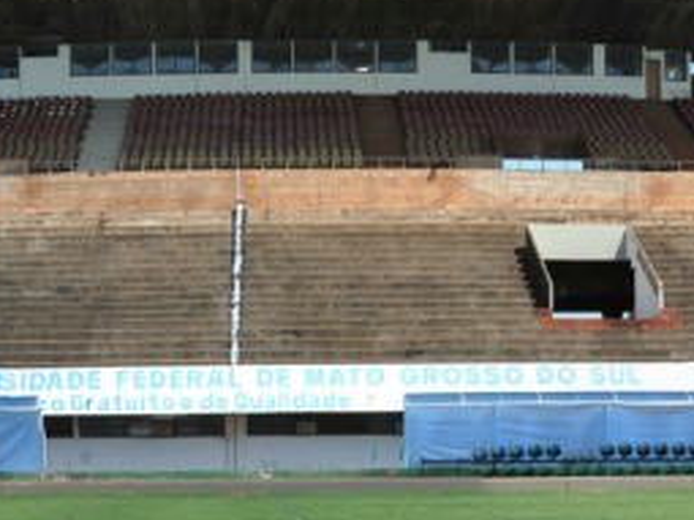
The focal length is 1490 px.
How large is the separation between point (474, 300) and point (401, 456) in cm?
526

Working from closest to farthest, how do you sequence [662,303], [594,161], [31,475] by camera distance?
[31,475]
[662,303]
[594,161]

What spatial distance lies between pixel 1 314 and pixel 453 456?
1227cm

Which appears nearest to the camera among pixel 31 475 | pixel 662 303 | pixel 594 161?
pixel 31 475

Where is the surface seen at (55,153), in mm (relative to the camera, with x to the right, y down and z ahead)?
(-9058, -3305, 45861)

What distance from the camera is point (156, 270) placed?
3819 cm

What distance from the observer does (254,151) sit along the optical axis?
45976 millimetres

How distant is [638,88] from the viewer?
5153 centimetres

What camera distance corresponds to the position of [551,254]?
133 feet

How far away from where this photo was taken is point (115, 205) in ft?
135

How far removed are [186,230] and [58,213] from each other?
3.79 m

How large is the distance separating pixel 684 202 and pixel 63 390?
1888 cm

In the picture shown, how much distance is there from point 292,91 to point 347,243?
437 inches

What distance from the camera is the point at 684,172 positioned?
42.6 metres

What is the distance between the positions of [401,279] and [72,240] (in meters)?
8.95

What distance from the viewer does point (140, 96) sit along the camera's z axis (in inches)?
1934

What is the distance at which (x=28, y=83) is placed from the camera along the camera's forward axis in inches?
1934

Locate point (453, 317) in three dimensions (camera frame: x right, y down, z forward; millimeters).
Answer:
(2515, 1364, 36542)

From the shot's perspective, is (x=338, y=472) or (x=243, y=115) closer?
(x=338, y=472)

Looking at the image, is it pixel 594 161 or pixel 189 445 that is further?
pixel 594 161

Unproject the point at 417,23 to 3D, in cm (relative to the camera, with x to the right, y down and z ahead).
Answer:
(225, -762, 4839)

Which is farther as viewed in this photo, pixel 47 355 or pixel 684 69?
pixel 684 69

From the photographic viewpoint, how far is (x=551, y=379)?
33803 mm
